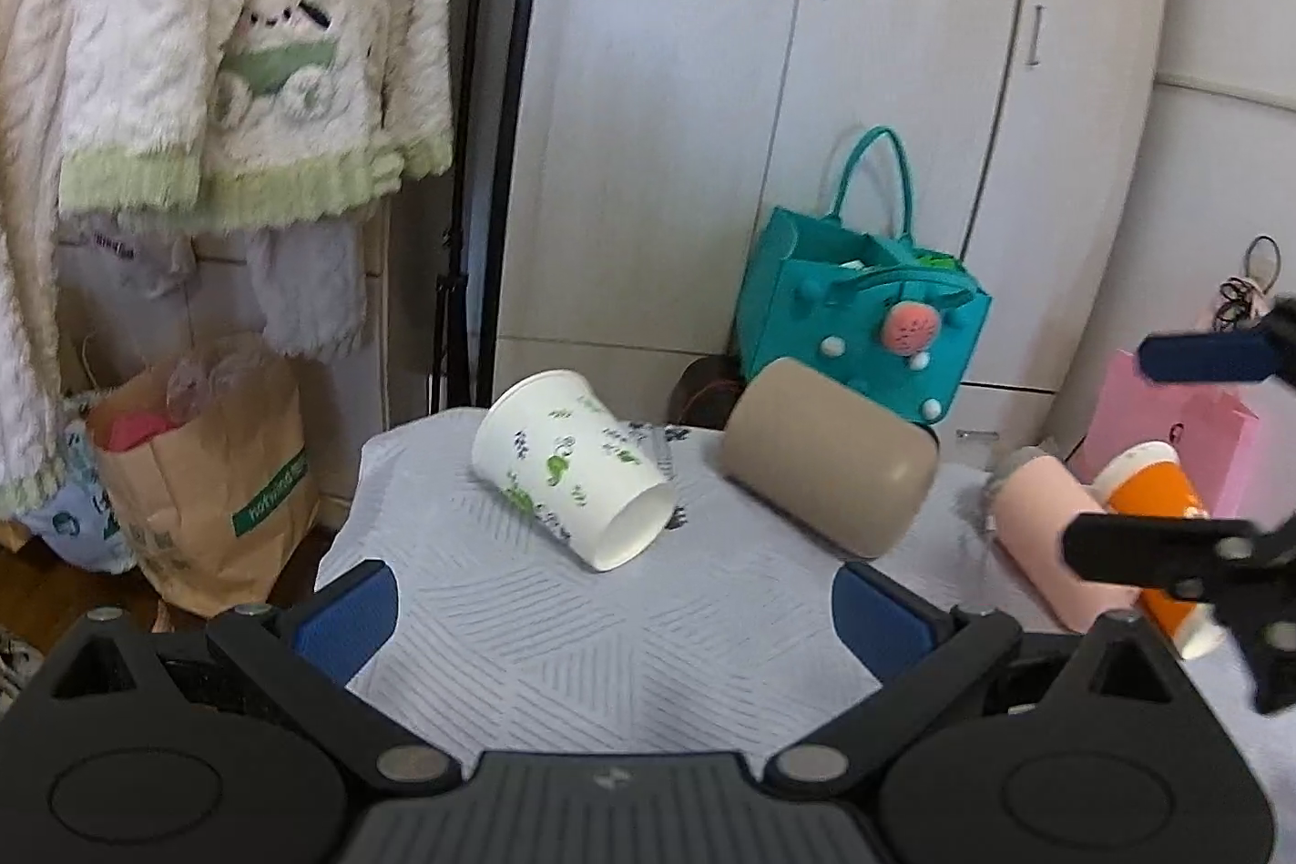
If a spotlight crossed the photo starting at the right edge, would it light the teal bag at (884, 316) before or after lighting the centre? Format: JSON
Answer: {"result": "before"}
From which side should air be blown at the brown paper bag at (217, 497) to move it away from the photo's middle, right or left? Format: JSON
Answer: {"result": "right"}
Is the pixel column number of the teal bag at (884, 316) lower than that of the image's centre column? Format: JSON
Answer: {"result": "no"}
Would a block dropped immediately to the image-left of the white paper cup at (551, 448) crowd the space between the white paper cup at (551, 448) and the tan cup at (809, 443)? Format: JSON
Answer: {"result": "no"}
